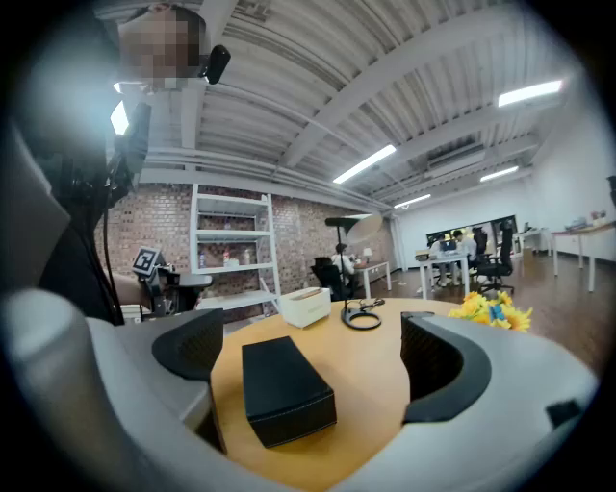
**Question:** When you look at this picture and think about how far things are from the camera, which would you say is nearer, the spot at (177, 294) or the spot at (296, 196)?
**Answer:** spot at (177, 294)

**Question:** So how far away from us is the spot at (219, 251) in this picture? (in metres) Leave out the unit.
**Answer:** 1.90

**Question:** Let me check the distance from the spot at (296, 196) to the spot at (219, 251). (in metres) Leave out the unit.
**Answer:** 1.83

